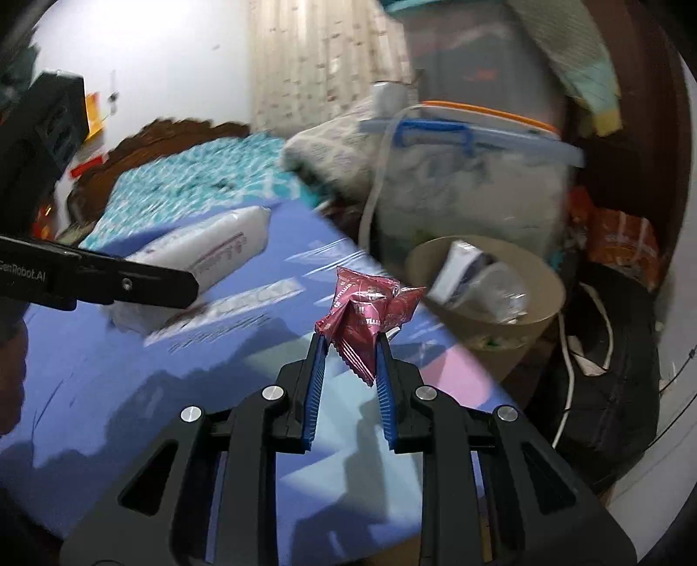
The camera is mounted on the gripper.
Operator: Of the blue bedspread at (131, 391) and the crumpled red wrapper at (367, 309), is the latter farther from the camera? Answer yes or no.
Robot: no
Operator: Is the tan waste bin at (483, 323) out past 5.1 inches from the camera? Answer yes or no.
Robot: yes
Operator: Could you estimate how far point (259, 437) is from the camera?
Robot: 2.3 inches
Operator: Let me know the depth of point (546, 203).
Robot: 13.5 inches
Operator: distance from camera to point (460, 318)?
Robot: 10.0 inches
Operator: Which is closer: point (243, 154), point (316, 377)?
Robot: point (316, 377)
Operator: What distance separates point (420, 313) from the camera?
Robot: 8.9 inches
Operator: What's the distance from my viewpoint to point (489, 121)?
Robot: 13.0 inches
